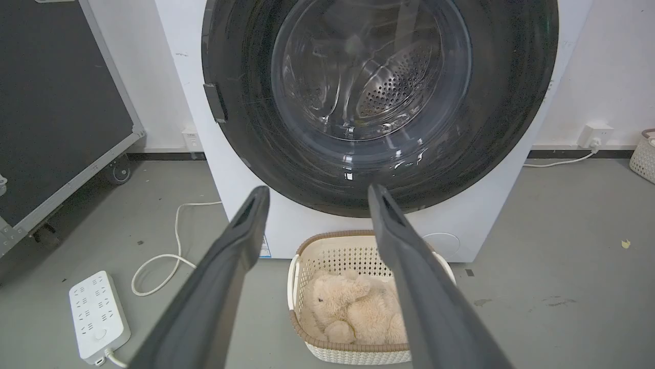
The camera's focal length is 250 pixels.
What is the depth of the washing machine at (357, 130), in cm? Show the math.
Actual span ≈ 59.7 cm
Endpoints: (198, 130), (537, 130)
Apparent span = 537 - 198 = 339 px
Depth = focal length · actual span / apparent span = 250 · 59.7 / 339 = 44.0 cm
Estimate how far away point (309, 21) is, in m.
0.37
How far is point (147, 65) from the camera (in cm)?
95.4
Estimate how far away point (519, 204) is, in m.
0.85
